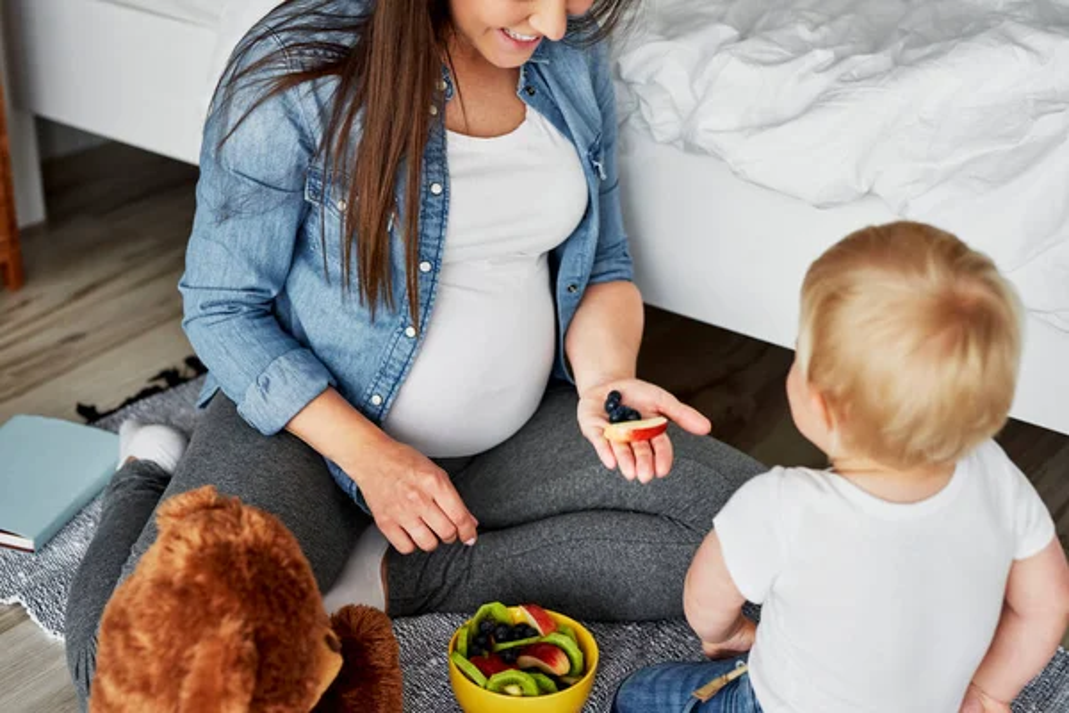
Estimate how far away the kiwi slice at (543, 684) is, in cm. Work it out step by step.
Endpoints: (527, 672), (558, 691)
Physical size ~ 3.6 cm
Apparent size = sqrt((558 - 527)**2 + (691 - 672)**2) = 36 px
Focal length ~ 1280 px
Distance from the camera = focal length * physical size / apparent size = 1280 * 3.6 / 36 = 128.0 cm
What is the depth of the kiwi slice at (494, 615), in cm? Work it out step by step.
Endpoints: (467, 622), (509, 610)
Physical size ~ 4.5 cm
Apparent size = sqrt((509 - 467)**2 + (622 - 610)**2) = 44 px
Distance from the camera = focal length * physical size / apparent size = 1280 * 4.5 / 44 = 130.9 cm
